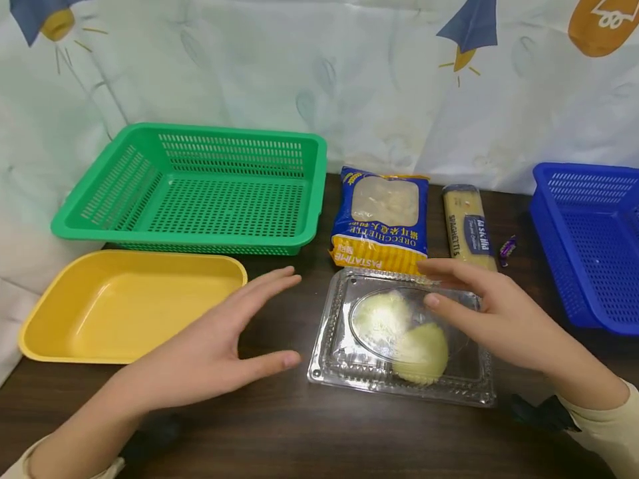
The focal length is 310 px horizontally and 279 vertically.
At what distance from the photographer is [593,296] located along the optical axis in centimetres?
36.3

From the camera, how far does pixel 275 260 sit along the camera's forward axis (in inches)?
21.48

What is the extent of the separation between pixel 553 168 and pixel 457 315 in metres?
0.43

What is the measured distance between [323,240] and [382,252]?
4.93 inches

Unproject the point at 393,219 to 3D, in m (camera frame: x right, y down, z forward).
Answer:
(0.130, -0.040, 0.531)

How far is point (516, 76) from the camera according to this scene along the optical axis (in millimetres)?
436

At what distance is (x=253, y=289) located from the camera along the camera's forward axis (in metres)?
0.33

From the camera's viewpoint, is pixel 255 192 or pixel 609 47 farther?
pixel 255 192

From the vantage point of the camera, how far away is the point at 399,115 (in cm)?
53.8

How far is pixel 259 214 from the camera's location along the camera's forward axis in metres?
0.60

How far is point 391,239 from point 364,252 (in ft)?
0.17

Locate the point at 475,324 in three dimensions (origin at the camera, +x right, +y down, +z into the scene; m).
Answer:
(0.140, 0.086, 0.260)

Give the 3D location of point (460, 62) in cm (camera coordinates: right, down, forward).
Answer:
(19.5, -27.4, 40.2)

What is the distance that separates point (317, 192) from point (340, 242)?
95 millimetres

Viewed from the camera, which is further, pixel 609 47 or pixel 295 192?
pixel 295 192

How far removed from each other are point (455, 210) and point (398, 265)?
0.18 metres

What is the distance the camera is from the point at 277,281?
0.34 metres

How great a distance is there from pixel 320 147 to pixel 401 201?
179mm

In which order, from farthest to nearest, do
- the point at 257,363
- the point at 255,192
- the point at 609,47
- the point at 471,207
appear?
1. the point at 255,192
2. the point at 471,207
3. the point at 609,47
4. the point at 257,363

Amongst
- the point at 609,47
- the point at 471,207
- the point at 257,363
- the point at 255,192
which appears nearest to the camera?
the point at 257,363

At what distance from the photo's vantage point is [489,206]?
63.0cm

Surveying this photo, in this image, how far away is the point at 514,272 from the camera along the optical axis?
503mm

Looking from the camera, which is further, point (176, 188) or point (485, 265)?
point (176, 188)
